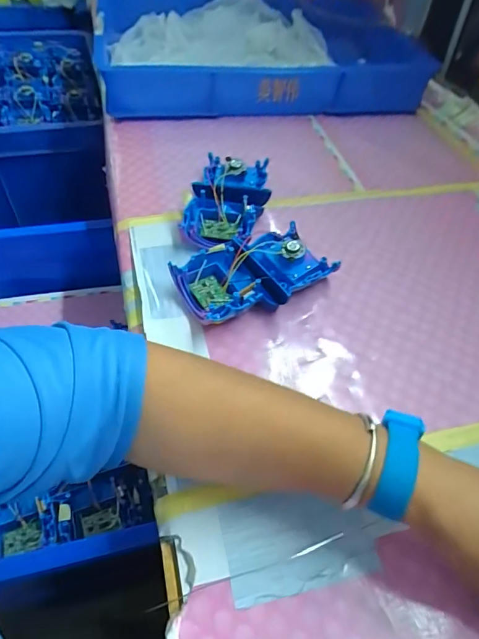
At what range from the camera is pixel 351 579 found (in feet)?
0.960

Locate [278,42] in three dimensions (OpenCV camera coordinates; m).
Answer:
(0.070, -0.500, 0.750)

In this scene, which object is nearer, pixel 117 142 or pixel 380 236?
pixel 380 236

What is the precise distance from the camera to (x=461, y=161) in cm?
62.5

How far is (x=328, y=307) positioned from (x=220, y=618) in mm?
289

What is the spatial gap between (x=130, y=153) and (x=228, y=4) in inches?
14.72

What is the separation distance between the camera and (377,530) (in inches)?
12.21

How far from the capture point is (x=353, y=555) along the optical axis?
301 mm

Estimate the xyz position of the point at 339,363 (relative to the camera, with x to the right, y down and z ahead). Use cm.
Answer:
(9.7, 4.3, 40.2)

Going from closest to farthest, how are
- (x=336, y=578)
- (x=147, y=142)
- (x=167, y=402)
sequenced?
(x=167, y=402) → (x=336, y=578) → (x=147, y=142)

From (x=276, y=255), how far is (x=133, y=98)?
0.365 m

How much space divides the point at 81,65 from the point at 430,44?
69.6cm

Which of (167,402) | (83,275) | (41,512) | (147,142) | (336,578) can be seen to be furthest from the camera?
(83,275)

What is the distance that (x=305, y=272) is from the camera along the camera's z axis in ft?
1.429

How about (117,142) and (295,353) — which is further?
(117,142)

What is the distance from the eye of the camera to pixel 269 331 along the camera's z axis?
0.423 meters

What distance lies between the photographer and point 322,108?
0.673 meters

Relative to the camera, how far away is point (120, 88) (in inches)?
23.39

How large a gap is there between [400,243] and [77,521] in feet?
1.662

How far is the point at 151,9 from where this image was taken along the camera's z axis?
0.702m

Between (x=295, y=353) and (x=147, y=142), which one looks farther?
(x=147, y=142)

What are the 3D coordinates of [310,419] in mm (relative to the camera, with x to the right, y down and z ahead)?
(45, 64, 266)

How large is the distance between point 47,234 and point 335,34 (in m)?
0.696
